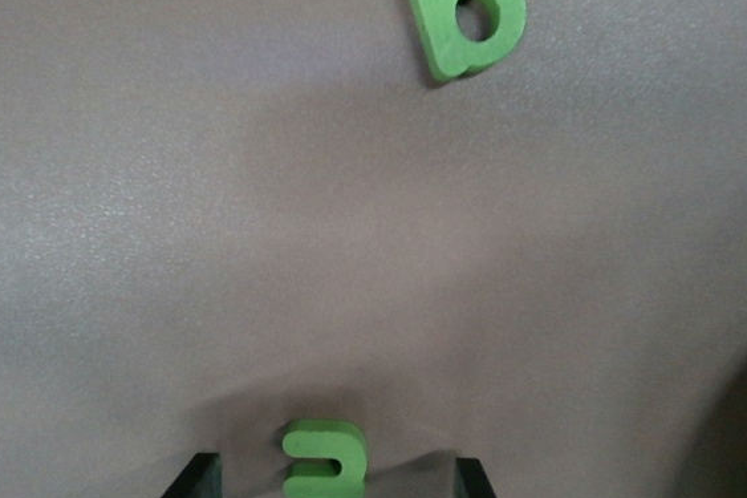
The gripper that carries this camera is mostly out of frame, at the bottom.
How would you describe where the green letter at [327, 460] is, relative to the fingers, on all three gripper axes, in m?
left 0.002 meters, up 0.014 meters, back 0.008 meters
